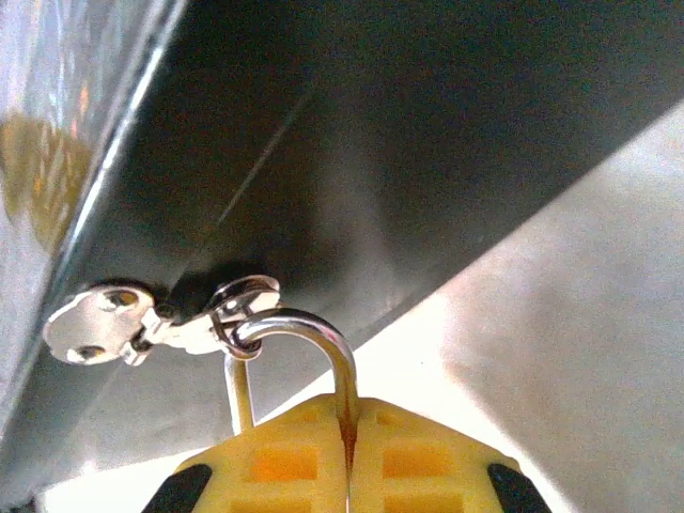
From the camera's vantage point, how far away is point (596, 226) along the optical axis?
86mm

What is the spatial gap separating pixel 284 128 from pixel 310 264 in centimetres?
3.2

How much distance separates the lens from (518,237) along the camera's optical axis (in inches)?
3.87

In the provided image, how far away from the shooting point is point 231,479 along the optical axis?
60mm

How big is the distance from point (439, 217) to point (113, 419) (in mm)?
92

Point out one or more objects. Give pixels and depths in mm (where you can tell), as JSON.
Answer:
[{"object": "silvery shackle", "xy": [306, 326], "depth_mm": 75}, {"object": "small ring", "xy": [241, 305]}]

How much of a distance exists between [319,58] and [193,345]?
57mm

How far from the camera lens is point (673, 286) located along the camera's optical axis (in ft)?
0.251

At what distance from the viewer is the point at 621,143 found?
0.272 feet

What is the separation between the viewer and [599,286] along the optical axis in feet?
0.280

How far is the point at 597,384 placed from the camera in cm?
8.4

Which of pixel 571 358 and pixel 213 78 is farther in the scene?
pixel 571 358

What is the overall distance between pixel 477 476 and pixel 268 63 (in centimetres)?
6.1

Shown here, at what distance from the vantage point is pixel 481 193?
0.260 feet

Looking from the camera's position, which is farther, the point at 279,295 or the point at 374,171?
the point at 279,295

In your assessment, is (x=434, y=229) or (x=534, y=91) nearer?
(x=534, y=91)

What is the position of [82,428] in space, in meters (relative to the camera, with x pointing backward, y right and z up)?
(-0.099, -0.062, -0.040)

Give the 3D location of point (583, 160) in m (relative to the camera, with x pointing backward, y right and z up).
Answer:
(-0.083, 0.048, 0.020)
